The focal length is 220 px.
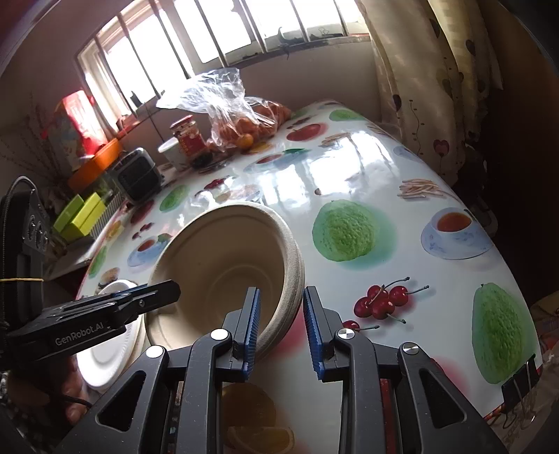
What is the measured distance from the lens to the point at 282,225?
0.134 m

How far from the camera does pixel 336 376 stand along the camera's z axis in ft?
0.206

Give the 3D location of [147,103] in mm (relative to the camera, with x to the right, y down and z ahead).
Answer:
(-502, -516, 593)

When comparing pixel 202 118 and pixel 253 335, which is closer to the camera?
pixel 253 335

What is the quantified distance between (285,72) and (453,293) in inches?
28.05

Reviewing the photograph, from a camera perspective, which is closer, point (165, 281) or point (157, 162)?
point (165, 281)

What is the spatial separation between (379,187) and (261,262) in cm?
18.1

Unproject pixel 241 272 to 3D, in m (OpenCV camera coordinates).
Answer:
(-0.032, 0.030, 0.180)

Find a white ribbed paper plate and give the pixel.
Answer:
[104, 349]

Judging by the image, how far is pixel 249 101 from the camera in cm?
47.2

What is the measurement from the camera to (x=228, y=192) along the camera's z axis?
36.2cm

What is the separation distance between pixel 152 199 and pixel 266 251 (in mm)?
475

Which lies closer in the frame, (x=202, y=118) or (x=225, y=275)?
(x=225, y=275)

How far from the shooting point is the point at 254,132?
1.498ft

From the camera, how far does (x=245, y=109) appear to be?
460mm

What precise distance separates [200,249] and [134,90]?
0.861 m

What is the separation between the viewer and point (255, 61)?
51.7 centimetres

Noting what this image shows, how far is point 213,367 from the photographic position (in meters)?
0.059
